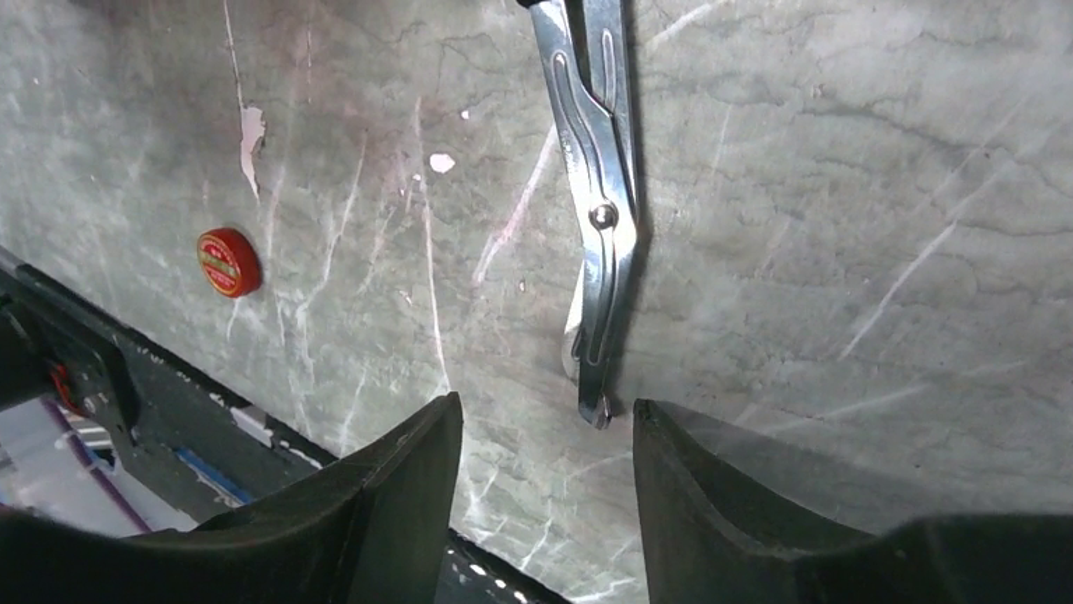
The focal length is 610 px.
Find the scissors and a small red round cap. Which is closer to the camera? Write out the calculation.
Scissors: at (584, 55), depth ≈ 12.4 cm
Small red round cap: at (229, 266), depth ≈ 21.9 cm
Compare the depths: 12.4 < 21.9
Closer: scissors
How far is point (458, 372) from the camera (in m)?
0.185
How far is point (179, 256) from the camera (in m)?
0.254
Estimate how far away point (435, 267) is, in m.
0.173
